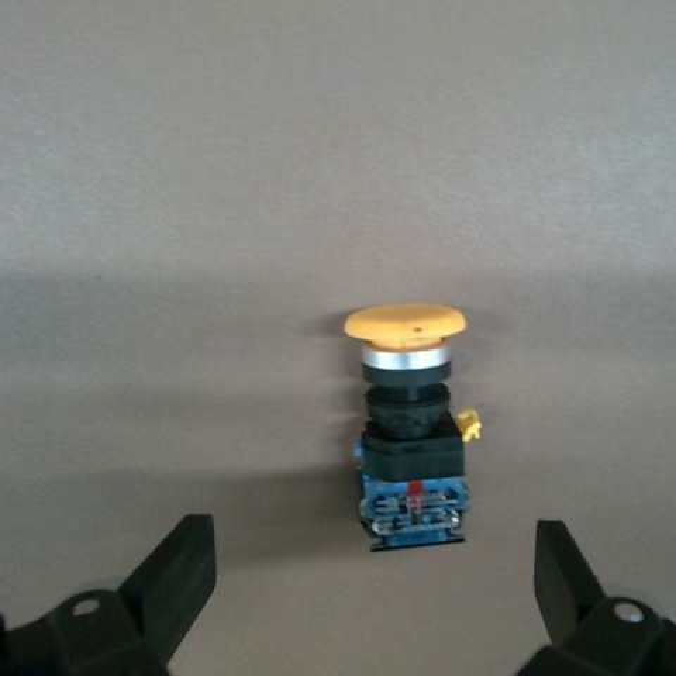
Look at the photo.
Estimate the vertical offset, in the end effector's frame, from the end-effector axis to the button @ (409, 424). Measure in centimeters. You'd move 3.6 cm up.
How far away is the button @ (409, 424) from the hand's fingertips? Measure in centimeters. That's about 3.9 cm.
